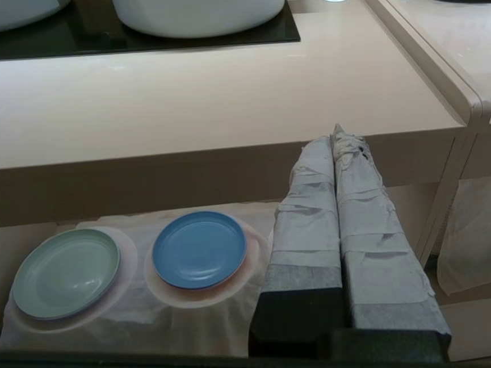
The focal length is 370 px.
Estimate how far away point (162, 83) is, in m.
0.504
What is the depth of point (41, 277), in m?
0.728
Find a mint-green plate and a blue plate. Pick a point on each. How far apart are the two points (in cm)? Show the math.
Mint-green plate: pixel (67, 272), depth ≈ 73.9 cm
Blue plate: pixel (198, 250), depth ≈ 77.3 cm
Gap in the image plane ≈ 26.3 cm
Depth gap = 77.3 - 73.9 = 3.4 cm
Straight-line distance = √(gap in the image plane² + depth gap²) = √(26.3² + 3.4²) = 26.5 cm
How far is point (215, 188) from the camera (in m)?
0.435
